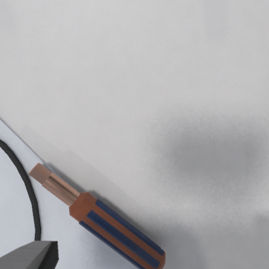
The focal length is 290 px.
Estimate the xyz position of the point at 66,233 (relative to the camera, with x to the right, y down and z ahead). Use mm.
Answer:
(-44, 65, 193)

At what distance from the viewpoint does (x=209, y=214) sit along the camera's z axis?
0.19m

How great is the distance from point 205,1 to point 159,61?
0.04 metres

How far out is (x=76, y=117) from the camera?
17.7 centimetres

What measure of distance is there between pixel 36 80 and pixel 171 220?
12.1 centimetres

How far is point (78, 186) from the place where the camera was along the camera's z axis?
0.19 meters

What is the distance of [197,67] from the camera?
0.17 metres

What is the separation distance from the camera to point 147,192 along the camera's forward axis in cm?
18.6

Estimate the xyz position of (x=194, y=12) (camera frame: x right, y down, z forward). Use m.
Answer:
(0.033, -0.067, 0.160)

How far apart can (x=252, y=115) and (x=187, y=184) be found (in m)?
0.06

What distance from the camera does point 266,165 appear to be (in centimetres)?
17.8

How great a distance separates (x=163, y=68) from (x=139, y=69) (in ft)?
0.05

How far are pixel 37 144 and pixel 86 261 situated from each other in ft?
0.28

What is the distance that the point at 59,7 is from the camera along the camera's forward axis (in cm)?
16.3

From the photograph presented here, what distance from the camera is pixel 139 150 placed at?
0.18 m

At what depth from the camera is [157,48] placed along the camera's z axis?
0.543 ft

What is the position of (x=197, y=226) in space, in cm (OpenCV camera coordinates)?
(4.2, 6.1, 19.0)
